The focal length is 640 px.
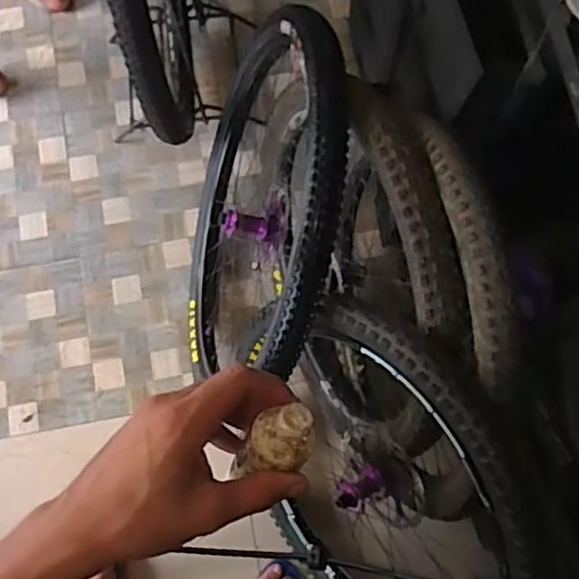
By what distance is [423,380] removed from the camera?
81.4cm

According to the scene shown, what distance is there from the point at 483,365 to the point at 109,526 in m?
0.594

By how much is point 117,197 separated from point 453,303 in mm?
978

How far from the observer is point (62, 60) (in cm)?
171.1

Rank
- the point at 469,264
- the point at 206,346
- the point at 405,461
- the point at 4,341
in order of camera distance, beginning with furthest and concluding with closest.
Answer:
the point at 4,341 > the point at 206,346 > the point at 405,461 > the point at 469,264

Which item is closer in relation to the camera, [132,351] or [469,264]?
[469,264]

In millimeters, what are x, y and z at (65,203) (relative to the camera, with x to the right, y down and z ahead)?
(-543, -202, 1584)

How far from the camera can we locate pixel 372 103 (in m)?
0.916

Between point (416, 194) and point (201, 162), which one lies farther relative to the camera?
point (201, 162)

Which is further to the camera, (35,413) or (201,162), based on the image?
(201,162)

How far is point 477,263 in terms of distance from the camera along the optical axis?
2.648ft

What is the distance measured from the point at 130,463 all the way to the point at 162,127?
99.6 centimetres

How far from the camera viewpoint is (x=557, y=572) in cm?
79.5

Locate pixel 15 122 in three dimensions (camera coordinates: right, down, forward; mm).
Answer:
(-679, -407, 1649)

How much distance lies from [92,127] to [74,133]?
0.145 ft

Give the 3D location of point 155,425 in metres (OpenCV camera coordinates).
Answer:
(-0.073, 0.074, 0.341)

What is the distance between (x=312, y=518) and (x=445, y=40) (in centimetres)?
88.3

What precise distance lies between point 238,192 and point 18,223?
550 mm

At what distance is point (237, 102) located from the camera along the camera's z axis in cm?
136.4

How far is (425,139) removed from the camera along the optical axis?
2.923ft

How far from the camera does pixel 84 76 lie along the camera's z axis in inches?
66.81

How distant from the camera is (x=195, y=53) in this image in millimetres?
1704

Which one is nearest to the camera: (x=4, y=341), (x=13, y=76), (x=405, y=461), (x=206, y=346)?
(x=405, y=461)
